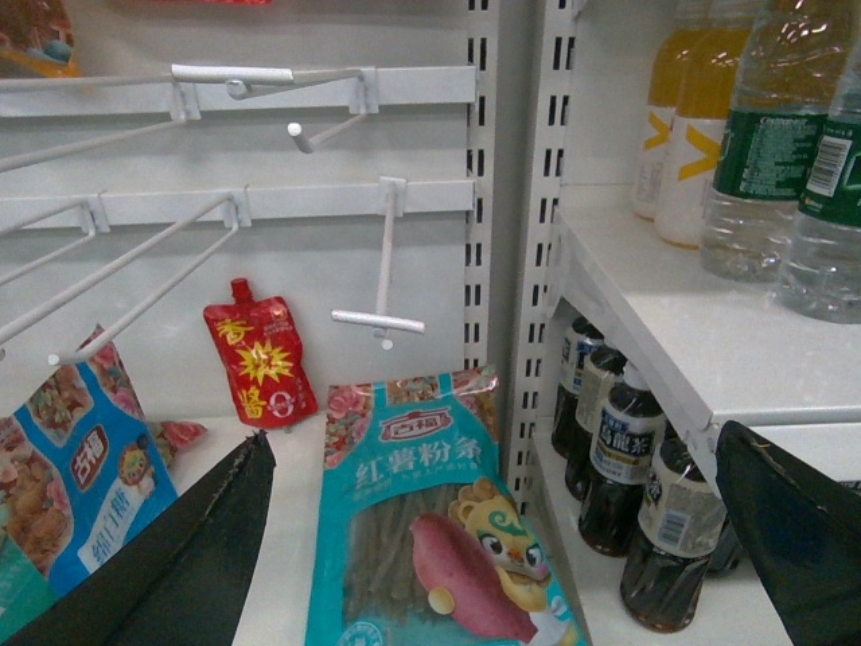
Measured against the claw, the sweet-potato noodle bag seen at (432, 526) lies left.
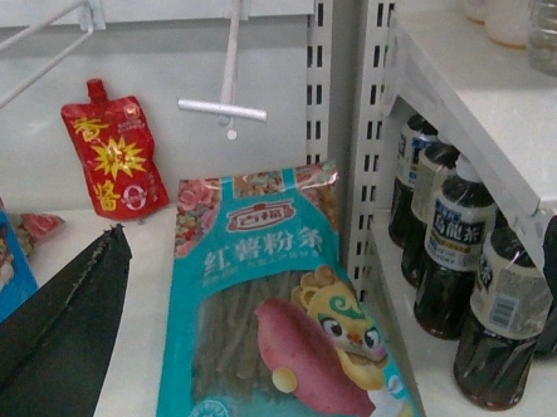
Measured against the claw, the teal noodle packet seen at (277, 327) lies left.
